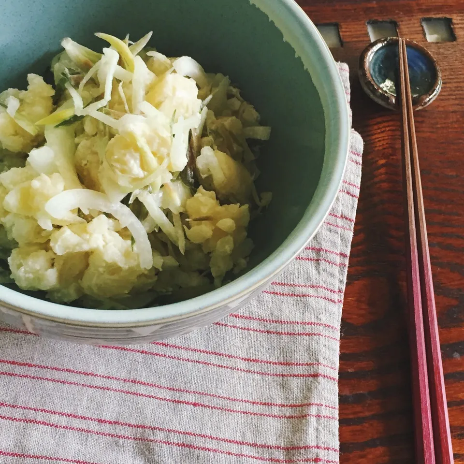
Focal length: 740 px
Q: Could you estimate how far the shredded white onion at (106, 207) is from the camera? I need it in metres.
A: Roughly 0.294 m
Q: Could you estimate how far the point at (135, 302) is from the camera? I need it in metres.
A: Roughly 0.306 m
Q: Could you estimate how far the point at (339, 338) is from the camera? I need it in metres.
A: Roughly 0.344 m
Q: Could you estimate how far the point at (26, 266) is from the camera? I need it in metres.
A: Roughly 0.287 m
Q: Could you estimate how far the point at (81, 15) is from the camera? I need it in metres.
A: Roughly 0.338 m
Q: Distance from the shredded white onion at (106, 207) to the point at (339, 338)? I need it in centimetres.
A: Roughly 12.7 cm
